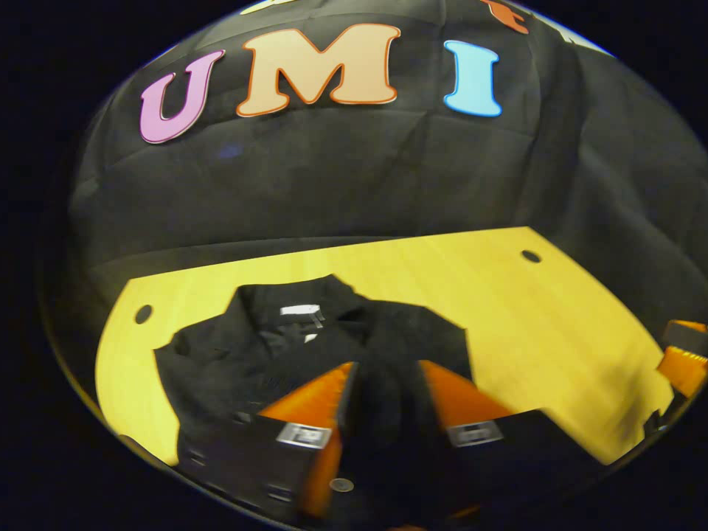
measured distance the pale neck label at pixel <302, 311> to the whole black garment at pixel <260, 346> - 81 mm.
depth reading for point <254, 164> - 429 mm.
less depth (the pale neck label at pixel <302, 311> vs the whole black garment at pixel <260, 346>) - The whole black garment.
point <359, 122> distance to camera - 397 mm.
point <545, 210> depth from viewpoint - 480 mm.
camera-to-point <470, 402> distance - 76 mm.
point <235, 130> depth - 369 mm.
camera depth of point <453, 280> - 377 mm.
